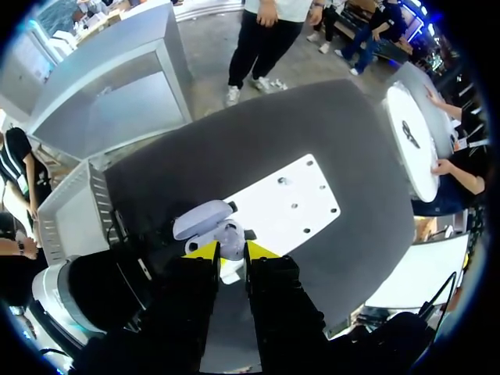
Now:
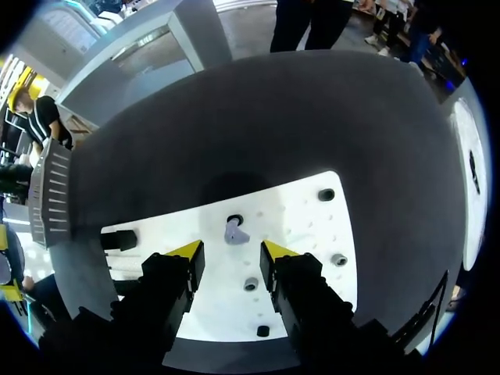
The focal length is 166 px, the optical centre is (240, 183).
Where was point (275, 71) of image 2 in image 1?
[275, 107]
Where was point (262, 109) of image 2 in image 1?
[276, 130]
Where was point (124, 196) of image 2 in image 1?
[207, 188]
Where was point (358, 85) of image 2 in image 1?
[315, 109]
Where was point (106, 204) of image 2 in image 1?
[186, 199]
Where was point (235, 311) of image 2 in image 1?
[292, 224]
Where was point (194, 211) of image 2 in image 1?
[262, 181]
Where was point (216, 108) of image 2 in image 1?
[253, 130]
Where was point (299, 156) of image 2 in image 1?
[297, 150]
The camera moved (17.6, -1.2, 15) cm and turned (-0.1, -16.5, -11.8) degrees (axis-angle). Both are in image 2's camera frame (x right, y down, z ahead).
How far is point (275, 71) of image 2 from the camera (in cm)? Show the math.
Same point in image 1: (275, 107)
Lens distortion: too large to triangulate
Depth by eye ≈ 16.7 cm
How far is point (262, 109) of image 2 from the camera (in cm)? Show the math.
Same point in image 1: (276, 130)
Lens distortion: too large to triangulate
Depth by eye ≈ 16.0 cm
